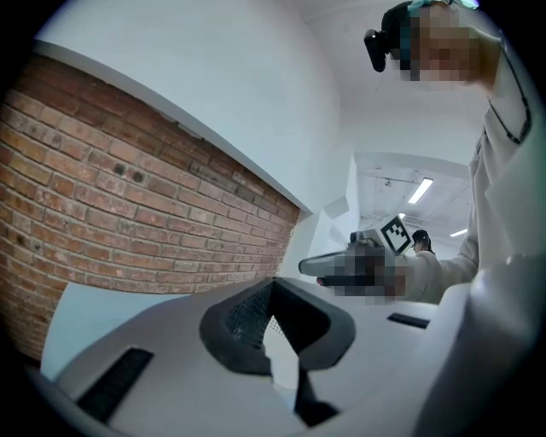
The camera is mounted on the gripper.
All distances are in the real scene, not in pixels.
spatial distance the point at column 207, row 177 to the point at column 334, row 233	2.06 meters
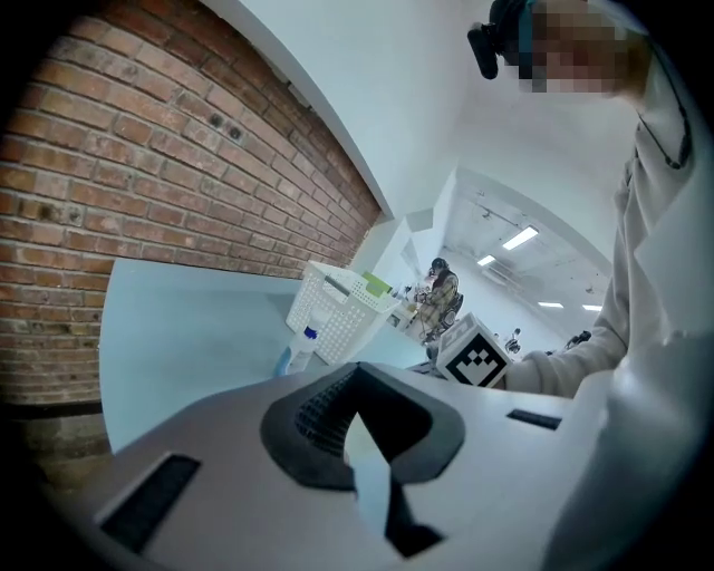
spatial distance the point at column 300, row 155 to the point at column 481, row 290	5.90 meters
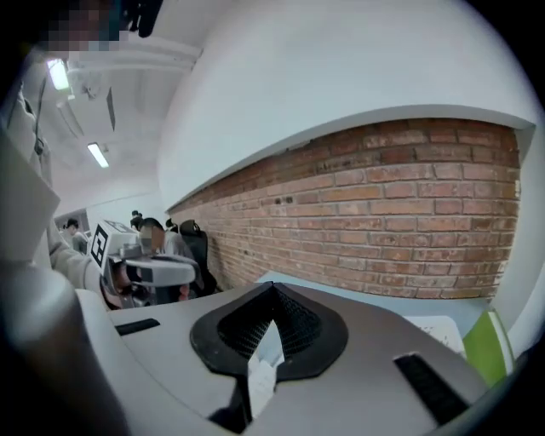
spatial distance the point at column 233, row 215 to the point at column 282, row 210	0.47 meters
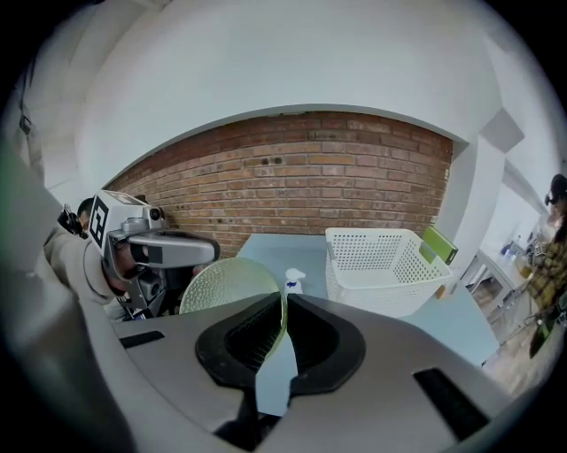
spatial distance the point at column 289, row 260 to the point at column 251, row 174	0.52 meters
